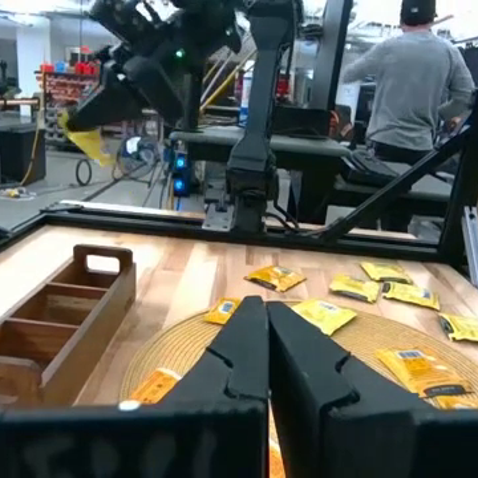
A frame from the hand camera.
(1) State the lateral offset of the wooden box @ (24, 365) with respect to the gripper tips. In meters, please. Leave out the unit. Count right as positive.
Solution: -0.154
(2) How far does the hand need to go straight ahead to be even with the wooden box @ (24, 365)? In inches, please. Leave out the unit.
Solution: 6.0
